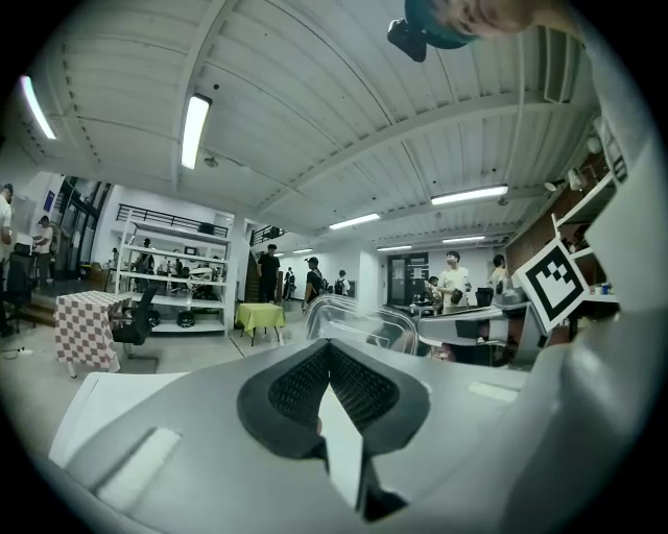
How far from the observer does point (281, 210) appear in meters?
3.815

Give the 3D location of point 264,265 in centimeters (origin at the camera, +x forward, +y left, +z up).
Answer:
(377.8, 166.8, -2.8)

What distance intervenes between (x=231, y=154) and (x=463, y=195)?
359.1 centimetres

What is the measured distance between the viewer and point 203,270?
2388mm

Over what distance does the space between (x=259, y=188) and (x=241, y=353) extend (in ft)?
9.901

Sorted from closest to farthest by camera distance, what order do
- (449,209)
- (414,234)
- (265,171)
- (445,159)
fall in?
(445,159)
(265,171)
(449,209)
(414,234)

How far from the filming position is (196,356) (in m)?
1.640

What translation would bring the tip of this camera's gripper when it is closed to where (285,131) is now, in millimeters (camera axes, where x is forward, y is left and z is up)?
(1465, 574, 1702)

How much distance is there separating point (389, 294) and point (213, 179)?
265.09 inches

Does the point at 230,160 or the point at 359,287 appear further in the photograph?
the point at 359,287

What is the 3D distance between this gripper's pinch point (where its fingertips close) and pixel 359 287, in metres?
5.294

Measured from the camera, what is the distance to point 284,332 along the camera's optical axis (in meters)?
3.406

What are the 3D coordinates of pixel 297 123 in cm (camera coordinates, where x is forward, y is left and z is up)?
(146.2, 38.8, 165.6)

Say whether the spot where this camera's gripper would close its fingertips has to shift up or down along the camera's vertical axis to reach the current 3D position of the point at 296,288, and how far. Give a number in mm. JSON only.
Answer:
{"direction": "down", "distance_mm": 981}

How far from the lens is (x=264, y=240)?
659.5cm

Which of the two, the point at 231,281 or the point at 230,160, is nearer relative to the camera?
the point at 230,160

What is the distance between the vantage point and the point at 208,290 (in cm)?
326.5

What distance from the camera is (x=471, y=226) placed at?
3850 mm

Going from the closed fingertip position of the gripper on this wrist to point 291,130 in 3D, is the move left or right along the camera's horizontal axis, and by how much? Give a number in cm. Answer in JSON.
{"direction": "left", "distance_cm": 49.2}

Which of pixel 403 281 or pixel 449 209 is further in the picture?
pixel 403 281

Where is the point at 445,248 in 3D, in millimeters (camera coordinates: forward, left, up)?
(5362, -4456, 611)

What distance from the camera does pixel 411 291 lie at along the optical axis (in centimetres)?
582.5

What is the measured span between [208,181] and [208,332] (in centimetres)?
299.1

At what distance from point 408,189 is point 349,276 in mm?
3523

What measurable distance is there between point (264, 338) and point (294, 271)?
410.5cm

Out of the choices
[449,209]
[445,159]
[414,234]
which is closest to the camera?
[445,159]

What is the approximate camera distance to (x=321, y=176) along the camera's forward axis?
2.236 meters
